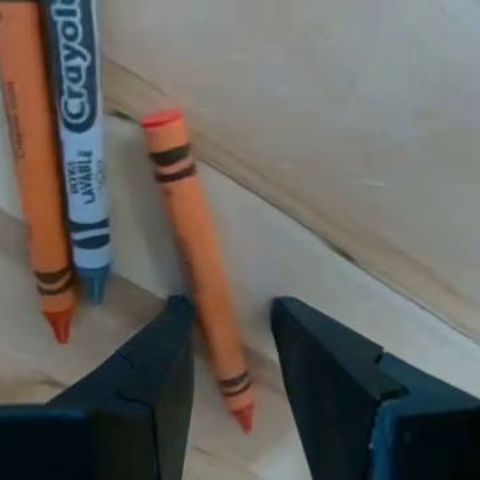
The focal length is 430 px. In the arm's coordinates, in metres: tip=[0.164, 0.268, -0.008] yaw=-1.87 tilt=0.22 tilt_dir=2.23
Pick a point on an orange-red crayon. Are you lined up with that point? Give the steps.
Orange-red crayon: pixel (168, 140)
Where the gripper would land: (243, 309)
Error right in the image ≈ -0.017 m
Error up in the image ≈ 0.045 m
Image right, in the arm's axes = (cos(yaw), sin(yaw)) = (cos(-1.87), sin(-1.87)) = (-0.295, -0.956)
Image up, in the arm's axes = (-sin(yaw), cos(yaw)) = (0.956, -0.295)
Move = error right × image right + error up × image up = -0.017 × (-0.295, -0.956) + 0.045 × (0.956, -0.295) = (0.048, 0.003) m
New position = tip + move = (0.164, 0.268) + (0.048, 0.003) = (0.212, 0.271) m
Length of the move = √(0.048² + 0.003²) = 0.048 m
Lined up (within 0.02 m)? 0.048 ≥ 0.02, so no
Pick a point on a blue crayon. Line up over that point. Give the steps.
Blue crayon: pixel (74, 31)
Where the gripper would land: (243, 309)
Error right in the image ≈ -0.031 m
Error up in the image ≈ 0.065 m
Image right, in the arm's axes = (cos(yaw), sin(yaw)) = (cos(-1.87), sin(-1.87)) = (-0.295, -0.956)
Image up, in the arm's axes = (-sin(yaw), cos(yaw)) = (0.956, -0.295)
Move = error right × image right + error up × image up = -0.031 × (-0.295, -0.956) + 0.065 × (0.956, -0.295) = (0.071, 0.010) m
New position = tip + move = (0.164, 0.268) + (0.071, 0.010) = (0.235, 0.278) m
Length of the move = √(0.071² + 0.010²) = 0.072 m
Lined up before the move (within 0.02 m)? 0.072 ≥ 0.02, so no
